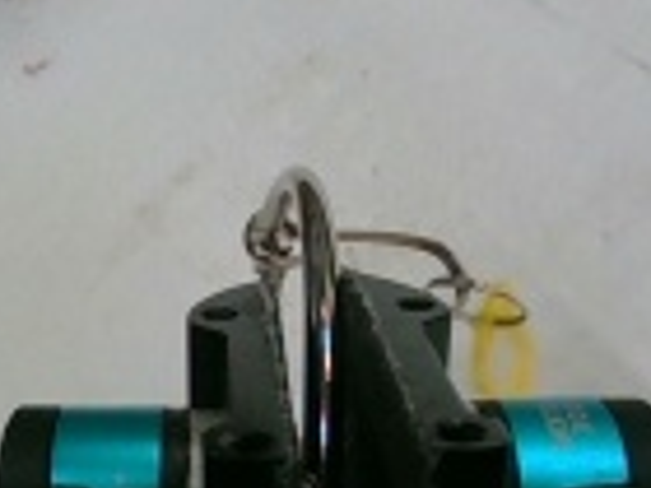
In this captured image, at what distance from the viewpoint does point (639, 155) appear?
0.866ft

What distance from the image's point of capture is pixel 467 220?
0.271 m

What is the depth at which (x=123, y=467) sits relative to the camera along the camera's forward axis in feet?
0.274

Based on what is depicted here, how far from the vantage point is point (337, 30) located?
0.323 m

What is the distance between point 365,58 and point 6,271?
13.1cm

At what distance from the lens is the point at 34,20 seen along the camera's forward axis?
37.9cm

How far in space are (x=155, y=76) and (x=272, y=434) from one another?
27.2 cm

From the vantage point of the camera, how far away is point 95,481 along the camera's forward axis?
0.083 m

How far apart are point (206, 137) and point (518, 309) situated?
117 mm

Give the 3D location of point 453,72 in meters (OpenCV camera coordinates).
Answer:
(0.035, -0.048, 0.298)

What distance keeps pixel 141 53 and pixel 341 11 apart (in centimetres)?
7.2

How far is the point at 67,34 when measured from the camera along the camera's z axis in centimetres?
36.8

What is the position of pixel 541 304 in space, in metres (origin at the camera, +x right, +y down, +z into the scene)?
(0.051, 0.015, 0.251)

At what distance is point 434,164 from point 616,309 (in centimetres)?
6.5

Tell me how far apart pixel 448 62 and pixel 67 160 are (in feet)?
0.419

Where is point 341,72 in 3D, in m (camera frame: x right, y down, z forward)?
(0.004, -0.051, 0.312)

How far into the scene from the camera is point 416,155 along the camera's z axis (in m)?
0.287

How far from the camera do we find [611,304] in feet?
0.806

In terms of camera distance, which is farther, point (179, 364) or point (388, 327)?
point (179, 364)
